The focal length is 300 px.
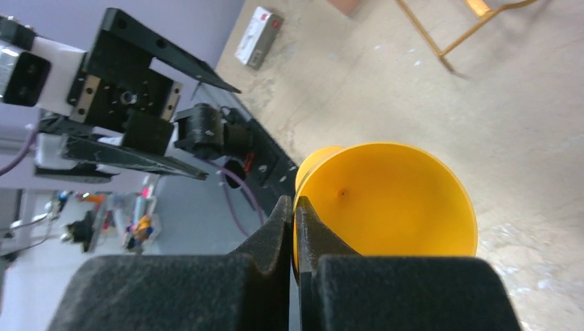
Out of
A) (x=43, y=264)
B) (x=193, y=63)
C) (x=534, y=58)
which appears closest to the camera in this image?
(x=193, y=63)

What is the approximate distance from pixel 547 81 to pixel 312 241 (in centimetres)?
34.0

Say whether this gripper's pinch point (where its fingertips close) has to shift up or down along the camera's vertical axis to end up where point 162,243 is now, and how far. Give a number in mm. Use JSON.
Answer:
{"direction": "down", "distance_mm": 193}

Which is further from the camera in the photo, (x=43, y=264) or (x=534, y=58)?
(x=43, y=264)

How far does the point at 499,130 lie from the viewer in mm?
320

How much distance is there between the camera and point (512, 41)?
12.56 inches

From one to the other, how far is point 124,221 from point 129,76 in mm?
1057

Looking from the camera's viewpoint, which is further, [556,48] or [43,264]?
[43,264]

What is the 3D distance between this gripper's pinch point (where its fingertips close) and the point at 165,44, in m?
0.210

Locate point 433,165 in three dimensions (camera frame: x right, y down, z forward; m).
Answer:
(0.063, -0.002, 0.139)

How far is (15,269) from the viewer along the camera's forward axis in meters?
2.315

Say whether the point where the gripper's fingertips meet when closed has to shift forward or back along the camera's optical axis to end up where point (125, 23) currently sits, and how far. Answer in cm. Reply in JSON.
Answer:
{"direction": "forward", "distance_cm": 10.0}

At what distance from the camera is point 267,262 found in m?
0.072

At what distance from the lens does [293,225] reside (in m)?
0.110

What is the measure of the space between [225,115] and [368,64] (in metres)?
0.356

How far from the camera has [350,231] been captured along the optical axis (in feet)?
0.544

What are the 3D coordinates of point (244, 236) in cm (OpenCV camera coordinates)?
(-10.5, 13.2, 59.6)

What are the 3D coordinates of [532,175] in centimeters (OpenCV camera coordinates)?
(23.6, 0.5, 29.7)

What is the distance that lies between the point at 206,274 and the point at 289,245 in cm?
5.4

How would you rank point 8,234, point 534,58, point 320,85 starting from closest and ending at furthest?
point 534,58 → point 320,85 → point 8,234

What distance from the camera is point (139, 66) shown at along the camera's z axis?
28.5 centimetres

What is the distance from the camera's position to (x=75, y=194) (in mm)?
1386

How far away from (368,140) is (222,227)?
1.254 feet

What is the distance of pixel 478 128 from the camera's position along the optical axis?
13.17 inches

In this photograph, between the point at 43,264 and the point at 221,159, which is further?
the point at 43,264

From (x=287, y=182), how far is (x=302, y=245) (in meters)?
0.444

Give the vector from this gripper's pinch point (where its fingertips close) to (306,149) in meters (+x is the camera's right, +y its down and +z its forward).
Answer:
(0.017, -0.050, 0.363)
